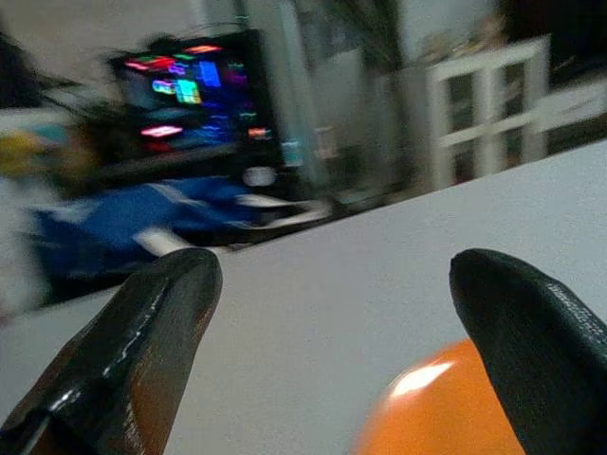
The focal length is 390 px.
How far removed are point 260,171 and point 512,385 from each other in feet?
3.074

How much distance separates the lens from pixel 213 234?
2.751ft

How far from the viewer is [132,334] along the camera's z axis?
0.203ft

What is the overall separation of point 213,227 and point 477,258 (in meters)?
0.783

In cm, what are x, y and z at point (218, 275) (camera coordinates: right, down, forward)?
(-2.3, 1.3, 10.5)

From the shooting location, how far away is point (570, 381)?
0.203 feet

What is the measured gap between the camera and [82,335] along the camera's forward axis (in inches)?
2.57

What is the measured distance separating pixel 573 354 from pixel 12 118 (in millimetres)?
1052

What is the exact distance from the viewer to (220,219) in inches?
33.40

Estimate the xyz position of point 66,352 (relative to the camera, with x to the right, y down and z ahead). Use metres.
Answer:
(-0.039, 0.021, 0.063)

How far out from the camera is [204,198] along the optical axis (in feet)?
2.787

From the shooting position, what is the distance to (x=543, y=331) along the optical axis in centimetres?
6.8

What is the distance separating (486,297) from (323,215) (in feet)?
2.497

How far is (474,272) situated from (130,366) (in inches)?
3.02

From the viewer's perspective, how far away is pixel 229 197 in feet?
2.880

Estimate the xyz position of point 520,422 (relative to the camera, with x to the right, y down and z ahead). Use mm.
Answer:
(43, 39, 75)

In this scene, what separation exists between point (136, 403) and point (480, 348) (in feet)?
0.248

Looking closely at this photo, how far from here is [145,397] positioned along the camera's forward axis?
64mm
